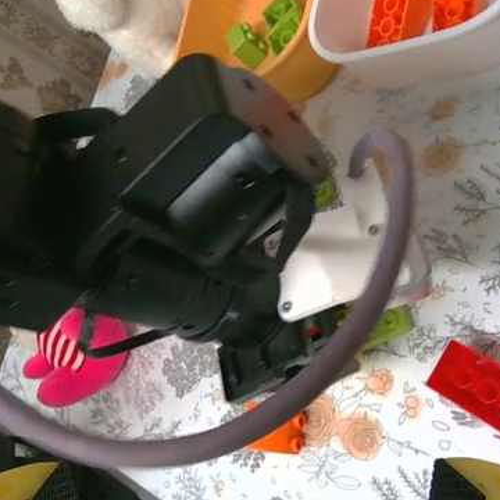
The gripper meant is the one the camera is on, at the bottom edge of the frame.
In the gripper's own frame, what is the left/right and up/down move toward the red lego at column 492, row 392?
133mm to the right, 107mm down
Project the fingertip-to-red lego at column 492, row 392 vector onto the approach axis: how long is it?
168mm
